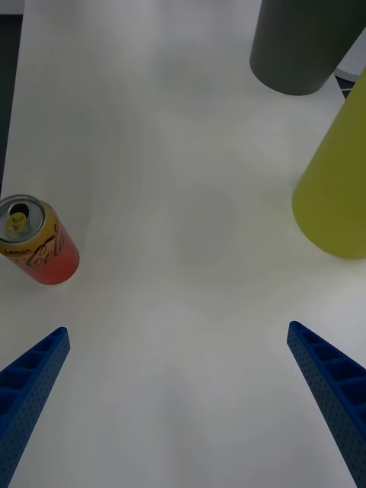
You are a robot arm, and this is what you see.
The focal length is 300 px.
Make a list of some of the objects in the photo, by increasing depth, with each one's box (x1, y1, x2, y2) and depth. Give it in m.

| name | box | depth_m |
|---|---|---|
| red yellow soda can | [0, 194, 79, 284] | 0.280 |
| yellow-green cup | [292, 69, 366, 258] | 0.370 |
| dark green cup | [250, 0, 366, 95] | 0.473 |

